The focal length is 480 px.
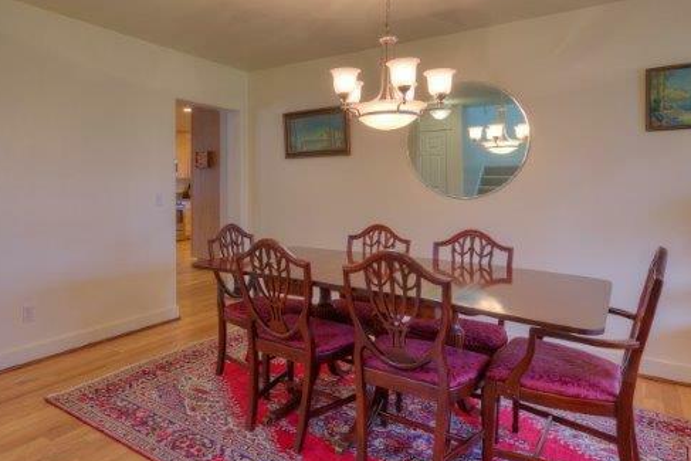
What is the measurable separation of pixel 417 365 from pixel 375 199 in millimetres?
2337

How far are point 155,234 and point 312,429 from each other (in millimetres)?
2211

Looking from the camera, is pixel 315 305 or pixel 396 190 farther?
pixel 396 190

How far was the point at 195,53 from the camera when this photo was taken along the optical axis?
3992 millimetres

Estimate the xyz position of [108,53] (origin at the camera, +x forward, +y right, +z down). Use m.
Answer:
(3.32, -1.83, -1.36)

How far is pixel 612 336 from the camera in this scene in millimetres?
3696

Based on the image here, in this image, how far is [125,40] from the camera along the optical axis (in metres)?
3.44

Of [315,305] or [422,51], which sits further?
[422,51]

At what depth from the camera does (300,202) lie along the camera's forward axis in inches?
181

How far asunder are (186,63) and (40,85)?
139 cm

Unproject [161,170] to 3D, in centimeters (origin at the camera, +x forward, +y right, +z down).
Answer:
(385, -160, -52)

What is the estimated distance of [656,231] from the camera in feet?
11.3

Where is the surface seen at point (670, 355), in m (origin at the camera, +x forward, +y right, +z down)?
(3.50, 1.93, 0.74)

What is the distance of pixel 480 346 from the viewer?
257 cm

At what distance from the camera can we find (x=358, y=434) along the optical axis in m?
2.14

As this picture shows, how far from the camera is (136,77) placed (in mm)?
3564

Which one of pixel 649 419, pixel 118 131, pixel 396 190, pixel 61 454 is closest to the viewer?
pixel 61 454

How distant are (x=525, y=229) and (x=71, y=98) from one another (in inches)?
133

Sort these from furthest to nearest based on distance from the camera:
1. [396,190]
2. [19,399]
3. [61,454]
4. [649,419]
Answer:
[396,190]
[649,419]
[19,399]
[61,454]

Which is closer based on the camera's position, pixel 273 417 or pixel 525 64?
pixel 273 417

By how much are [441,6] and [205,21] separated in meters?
1.64

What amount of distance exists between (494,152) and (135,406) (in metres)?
2.97

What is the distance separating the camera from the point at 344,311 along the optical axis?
281cm
